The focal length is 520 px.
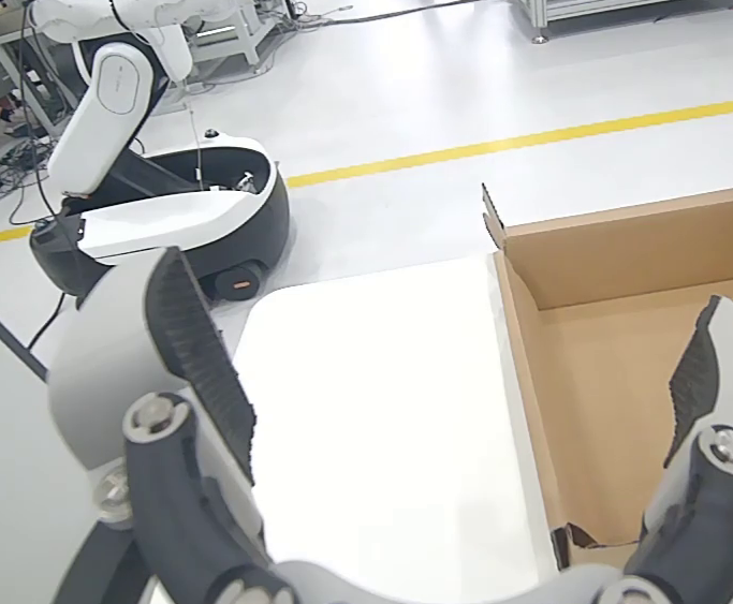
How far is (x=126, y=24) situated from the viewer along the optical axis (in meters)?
1.139

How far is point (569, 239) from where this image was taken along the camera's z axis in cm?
38.0

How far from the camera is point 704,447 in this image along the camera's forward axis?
72mm

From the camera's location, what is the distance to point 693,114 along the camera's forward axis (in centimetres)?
183.0

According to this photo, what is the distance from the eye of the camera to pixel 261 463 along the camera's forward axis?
383 mm

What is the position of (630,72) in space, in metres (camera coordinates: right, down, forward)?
(1.234, -1.082, 2.196)

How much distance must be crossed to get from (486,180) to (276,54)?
2.449 m

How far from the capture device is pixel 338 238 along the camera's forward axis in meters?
1.835

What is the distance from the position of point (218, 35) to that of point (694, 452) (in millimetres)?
4072

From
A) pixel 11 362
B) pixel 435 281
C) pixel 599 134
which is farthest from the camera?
pixel 599 134

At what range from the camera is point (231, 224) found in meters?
1.524

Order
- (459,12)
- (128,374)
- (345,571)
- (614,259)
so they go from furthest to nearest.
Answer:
(459,12), (614,259), (345,571), (128,374)

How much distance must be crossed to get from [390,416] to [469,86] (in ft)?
8.114

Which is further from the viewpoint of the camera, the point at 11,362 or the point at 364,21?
the point at 364,21

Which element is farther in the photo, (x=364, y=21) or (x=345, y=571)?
(x=364, y=21)

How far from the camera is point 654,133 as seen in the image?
179.0cm

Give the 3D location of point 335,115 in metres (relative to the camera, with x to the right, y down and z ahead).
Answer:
(-0.160, -0.957, 2.622)

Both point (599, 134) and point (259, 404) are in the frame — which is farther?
point (599, 134)

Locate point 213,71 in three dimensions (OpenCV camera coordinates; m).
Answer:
(-1.085, -1.633, 3.687)

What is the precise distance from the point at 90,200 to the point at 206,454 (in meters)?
1.832

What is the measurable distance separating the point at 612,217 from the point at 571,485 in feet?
0.710

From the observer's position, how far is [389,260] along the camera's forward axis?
1681 millimetres

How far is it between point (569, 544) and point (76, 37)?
4.594ft
